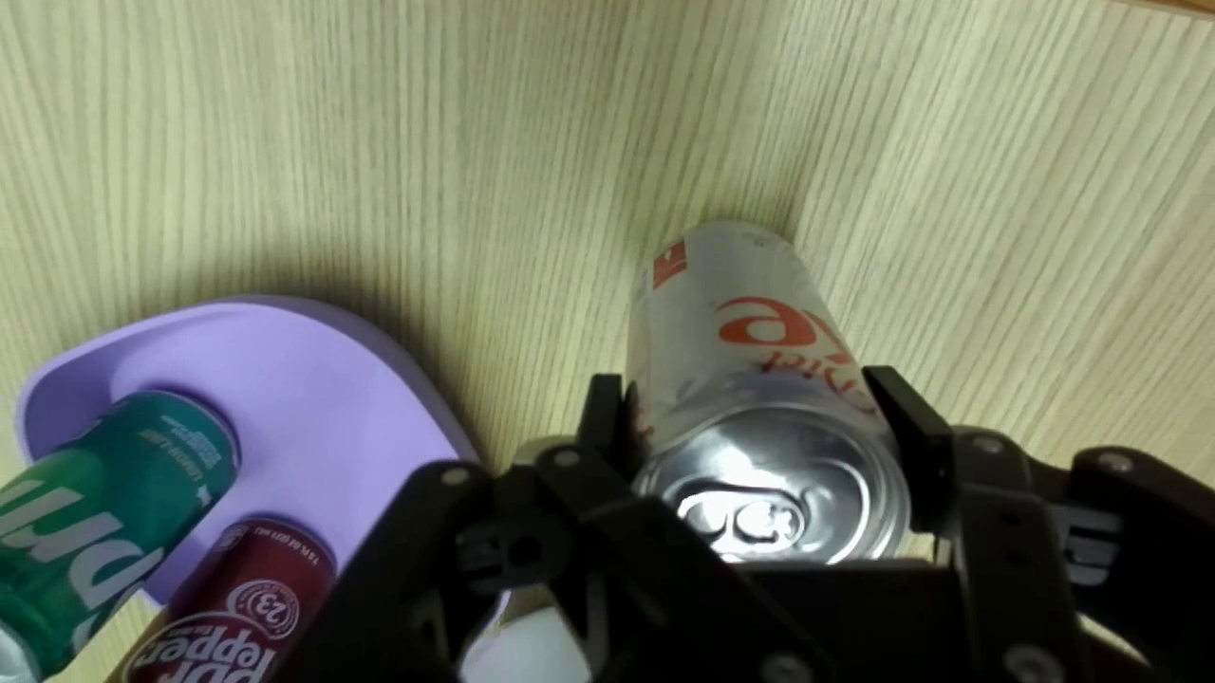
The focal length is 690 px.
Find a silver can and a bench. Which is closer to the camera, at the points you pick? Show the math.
Silver can: pixel (759, 379), depth: about 13.3 cm
Bench: pixel (456, 142), depth: about 22.9 cm
Depths: 13.3 < 22.9
Closer to the camera: silver can
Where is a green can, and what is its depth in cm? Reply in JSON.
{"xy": [105, 531], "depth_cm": 23.5}
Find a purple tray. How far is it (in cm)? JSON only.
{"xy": [313, 379], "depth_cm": 28.1}
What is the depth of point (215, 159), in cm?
24.1
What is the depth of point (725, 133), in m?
0.218
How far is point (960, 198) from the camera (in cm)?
22.0
